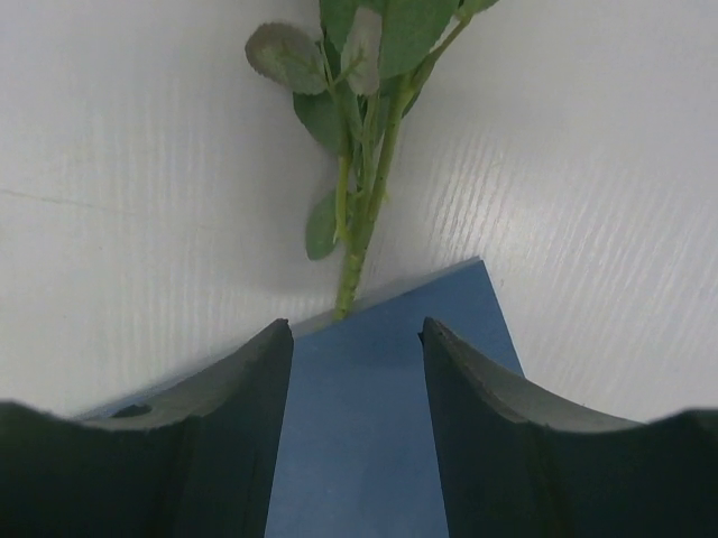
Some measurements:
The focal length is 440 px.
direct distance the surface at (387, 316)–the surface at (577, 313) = 7.5 cm
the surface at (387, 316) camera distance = 17.2 cm
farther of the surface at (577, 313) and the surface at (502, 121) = The surface at (577, 313)
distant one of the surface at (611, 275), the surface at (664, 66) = The surface at (611, 275)
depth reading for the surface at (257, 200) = 15.6 cm
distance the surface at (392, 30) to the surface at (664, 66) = 9.5 cm
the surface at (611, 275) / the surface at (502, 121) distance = 7.4 cm
